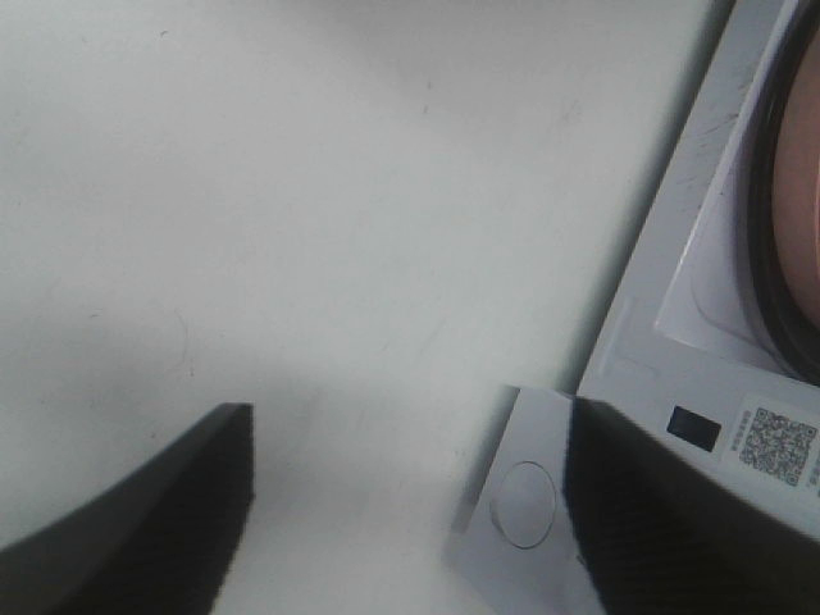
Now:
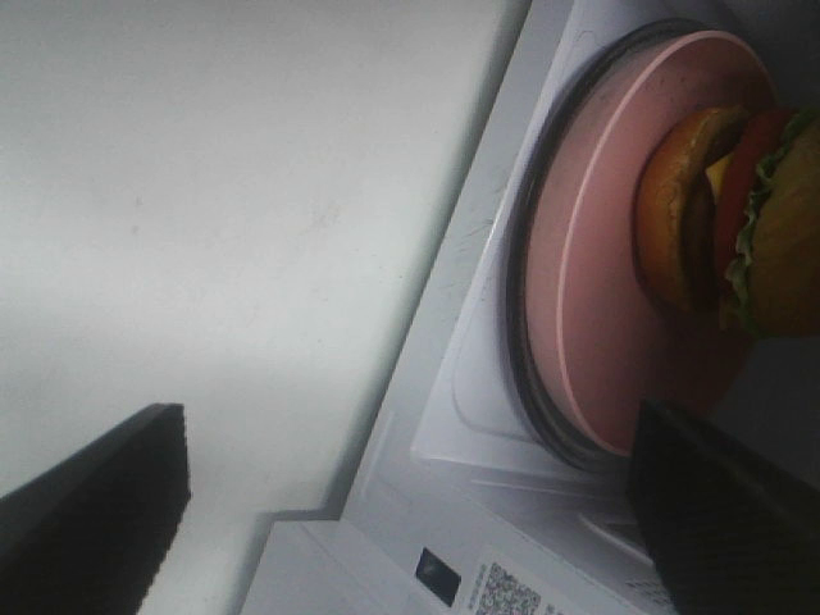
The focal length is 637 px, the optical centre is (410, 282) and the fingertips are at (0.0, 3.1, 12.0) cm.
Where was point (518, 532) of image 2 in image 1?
[785, 378]
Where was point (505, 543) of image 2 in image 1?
[771, 389]
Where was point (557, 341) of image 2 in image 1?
[814, 226]
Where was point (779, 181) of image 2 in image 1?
out of view
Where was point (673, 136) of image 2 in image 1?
out of view
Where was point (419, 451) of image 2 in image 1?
[662, 329]
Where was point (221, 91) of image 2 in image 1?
out of view
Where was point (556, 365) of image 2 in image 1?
[811, 252]
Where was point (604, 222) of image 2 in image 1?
out of view
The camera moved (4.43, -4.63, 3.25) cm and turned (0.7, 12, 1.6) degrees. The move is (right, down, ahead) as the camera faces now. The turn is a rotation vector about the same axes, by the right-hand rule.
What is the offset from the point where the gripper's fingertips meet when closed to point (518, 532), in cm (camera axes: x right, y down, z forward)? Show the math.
In image 1: (785, 378)
Lens distortion: small
Corrected for the turn = (785, 378) rotated by (-0.7, -12, -1.6) degrees = (626, 369)
Parallax in y = 369 − 532 = -163 px
Pixels from centre = 369 − 282 = 87 px
Depth = (focal length × move down − pixels from centre × move ahead) ÷ parallax = (637 × (-4.63) − 87 × 3.25) ÷ (-163) = (-2949.31 − 282.75) ÷ (-163) = -3232.06 ÷ (-163) = 19.8 cm
Right of the camera = (x − centre x) × depth ÷ focal length = (518 − 410) × 19.8 ÷ 637 = 3.4 cm
Down from the camera = (y − centre y) × depth ÷ focal length = (532 − 282) × 19.8 ÷ 637 = 7.8 cm
From the fingertips = (right, down, depth) − fingertips = (3.4, 7.8, 19.8) − (0.0, 3.1, 12.0) = (3.4, 4.7, 7.8) cm
Between the fingers? no
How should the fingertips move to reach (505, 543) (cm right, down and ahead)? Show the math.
In image 1: (771, 389)
Lens distortion: small
Corrected for the turn = (771, 389) rotated by (-0.7, -12, -1.6) degrees = (614, 380)
Parallax in y = 380 − 543 = -163 px
Pixels from centre = 380 − 282 = 98 px
Depth = (focal length × move down − pixels from centre × move ahead) ÷ parallax = (637 × (-4.63) − 98 × 3.25) ÷ (-163) = (-2949.31 − 318.5) ÷ (-163) = -3267.81 ÷ (-163) = 20.0 cm
Right of the camera = (x − centre x) × depth ÷ focal length = (505 − 410) × 20.0 ÷ 637 = 3.0 cm
Down from the camera = (y − centre y) × depth ÷ focal length = (543 − 282) × 20.0 ÷ 637 = 8.2 cm
From the fingertips = (right, down, depth) − fingertips = (3.0, 8.2, 20.0) − (0.0, 3.1, 12.0) = (3.0, 5.1, 8.0) cm
Between the fingers? no
